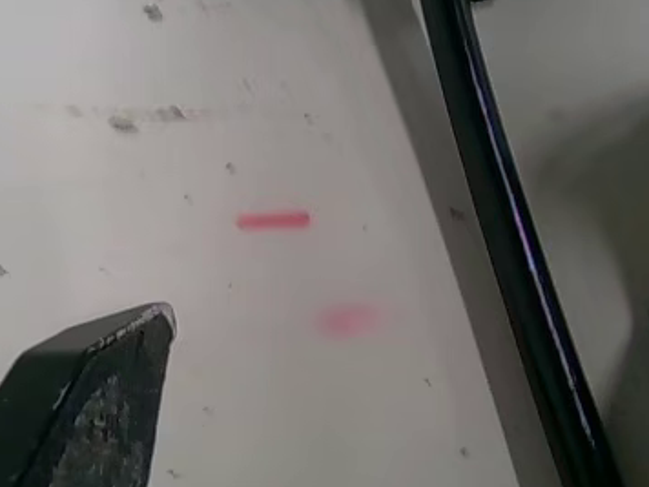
From where the picture was taken, pixel x=617, y=123 is about 114 mm away.
The z-distance from the camera to the hose at x=513, y=270 is 97 mm.
The depth gap between pixel x=544, y=380 and the farther pixel x=144, y=42 is 34 mm.
Relative to the camera, pixel x=327, y=369 sits at a depth of 104 mm.
The camera sees pixel x=476, y=48 at a depth of 99 mm.
The distance from the camera to pixel x=230, y=24 is 128 mm.
